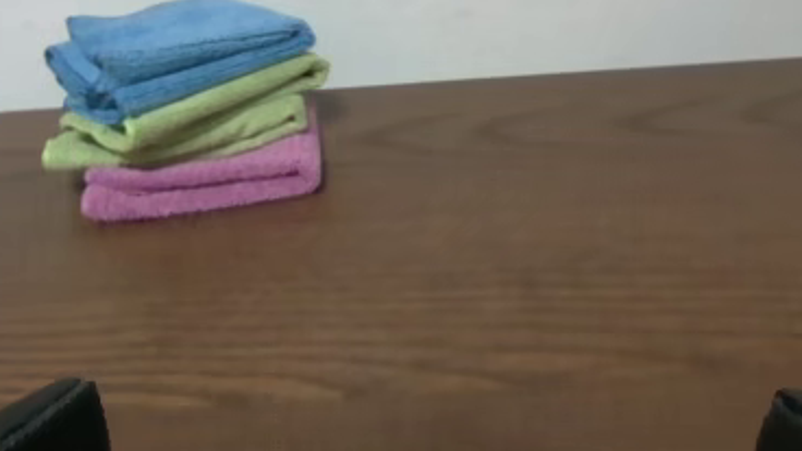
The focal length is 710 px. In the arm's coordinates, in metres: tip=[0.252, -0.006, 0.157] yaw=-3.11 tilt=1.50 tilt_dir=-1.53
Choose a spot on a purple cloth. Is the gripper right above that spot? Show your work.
Purple cloth: at (277, 171)
Where the gripper would land: below the image
Gap right in the image ≈ -0.109 m
Gap up in the image ≈ 0.342 m
Image right, in the arm's axes = (cos(yaw), sin(yaw)) = (cos(-3.11), sin(-3.11)) = (-1.000, -0.032)
Image up, in the arm's axes = (-sin(yaw), cos(yaw)) = (0.032, -1.000)
Move = gap right · image right + gap up · image up = -0.109 · (-1.000, -0.032) + 0.342 · (0.032, -1.000) = (0.120, -0.339) m
Target = tip + move = (0.252, -0.006) + (0.120, -0.339) = (0.372, -0.345) m
Length of the move = √(0.120² + (-0.339)²) = 0.360 m
Lined up (within 0.02 m)? 0.360 ≥ 0.02, so no
